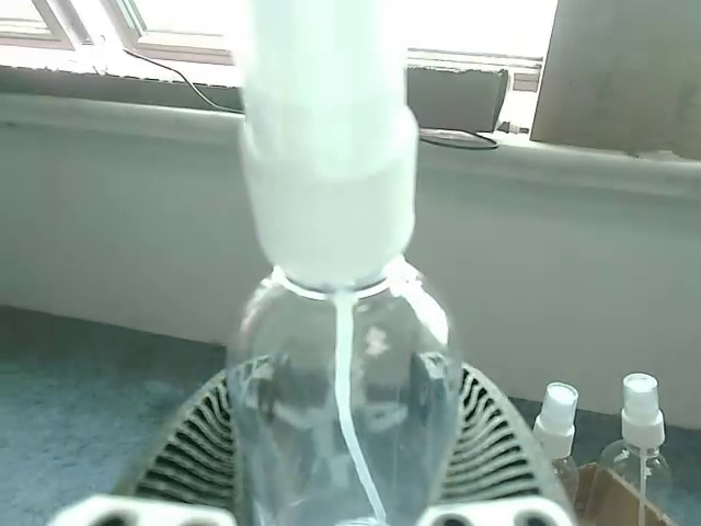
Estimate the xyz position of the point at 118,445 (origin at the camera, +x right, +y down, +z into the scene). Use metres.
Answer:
(-0.200, 0.148, 0.404)

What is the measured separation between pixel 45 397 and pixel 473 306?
1.368 ft

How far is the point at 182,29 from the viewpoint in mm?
543

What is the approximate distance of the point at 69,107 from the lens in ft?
1.711

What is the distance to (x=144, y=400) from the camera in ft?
1.515

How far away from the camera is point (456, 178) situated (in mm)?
472

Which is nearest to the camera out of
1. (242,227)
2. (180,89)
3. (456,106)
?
(456,106)

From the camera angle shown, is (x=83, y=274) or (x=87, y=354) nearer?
(x=87, y=354)

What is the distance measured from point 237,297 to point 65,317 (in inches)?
8.49

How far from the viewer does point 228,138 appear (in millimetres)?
507

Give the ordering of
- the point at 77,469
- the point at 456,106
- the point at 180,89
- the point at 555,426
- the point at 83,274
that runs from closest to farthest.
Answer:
1. the point at 555,426
2. the point at 77,469
3. the point at 456,106
4. the point at 180,89
5. the point at 83,274

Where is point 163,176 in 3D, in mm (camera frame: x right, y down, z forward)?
(-221, -96, 548)

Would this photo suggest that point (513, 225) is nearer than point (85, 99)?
Yes

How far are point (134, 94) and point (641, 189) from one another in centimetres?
49.3

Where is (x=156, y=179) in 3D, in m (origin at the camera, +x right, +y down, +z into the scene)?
(-0.231, -0.094, 0.551)

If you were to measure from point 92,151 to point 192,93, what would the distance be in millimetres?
156

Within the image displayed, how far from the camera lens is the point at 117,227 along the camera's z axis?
583 millimetres

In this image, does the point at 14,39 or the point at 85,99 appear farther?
the point at 14,39

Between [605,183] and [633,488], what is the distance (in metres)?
0.253

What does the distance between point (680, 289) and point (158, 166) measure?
0.541 metres

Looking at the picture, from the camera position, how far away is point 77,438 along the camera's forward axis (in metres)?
0.408

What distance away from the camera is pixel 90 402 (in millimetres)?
452

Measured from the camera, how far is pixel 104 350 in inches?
21.16
